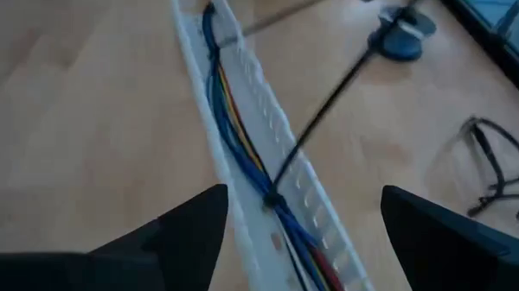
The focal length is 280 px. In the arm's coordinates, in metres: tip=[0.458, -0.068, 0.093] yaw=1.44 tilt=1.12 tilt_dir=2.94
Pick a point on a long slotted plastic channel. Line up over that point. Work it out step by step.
Long slotted plastic channel: at (267, 262)
Spot straight below the gripper: (275, 278)
Gap right in the image ~ -0.005 m
Gap up in the image ~ 0.010 m
Image right, in the arm's axes = (cos(yaw), sin(yaw)) = (cos(1.44), sin(1.44)) = (0.130, 0.991)
Image up, in the arm's axes = (-sin(yaw), cos(yaw)) = (-0.991, 0.130)
Move = gap right * image right + gap up * image up = -0.005 * (0.130, 0.991) + 0.010 * (-0.991, 0.130) = (-0.011, -0.004) m
Target = tip + move = (0.458, -0.068) + (-0.011, -0.004) = (0.447, -0.072) m
Length of the move = sqrt((-0.011)**2 + (-0.004)**2) = 0.012 m
Lined up before moving (within 0.02 m)? 0.012 < 0.02, so yes
